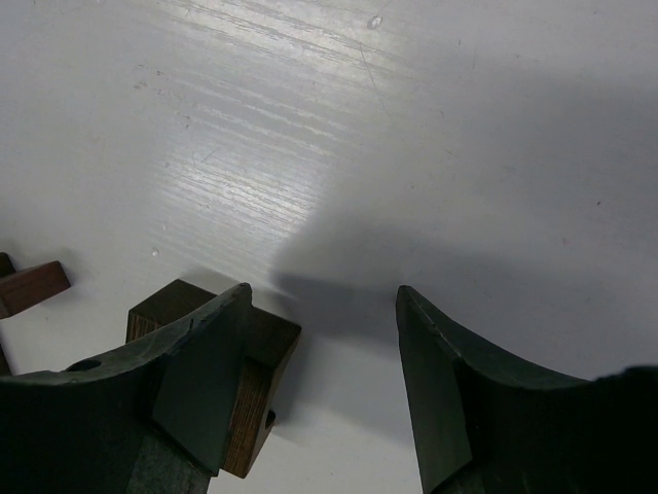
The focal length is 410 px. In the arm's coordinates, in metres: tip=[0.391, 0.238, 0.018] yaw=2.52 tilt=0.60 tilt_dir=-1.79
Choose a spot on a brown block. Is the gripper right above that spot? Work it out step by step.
Brown block: at (28, 287)
Where the gripper would land: (327, 288)
Gap right in the picture ≈ -0.128 m
Gap up in the picture ≈ -0.007 m
Picture right, in the arm's axes = (cos(yaw), sin(yaw)) = (cos(2.52), sin(2.52)) = (-0.813, 0.582)
Picture up, in the arm's axes = (-sin(yaw), cos(yaw)) = (-0.582, -0.813)
Move = gap right × picture right + gap up × picture up = -0.128 × (-0.813, 0.582) + (-0.007) × (-0.582, -0.813) = (0.108, -0.069) m
New position = tip + move = (0.391, 0.238) + (0.108, -0.069) = (0.499, 0.169) m
Distance to move = √(0.108² + (-0.069)²) = 0.128 m
Lined up (within 0.02 m)? 0.128 ≥ 0.02, so no
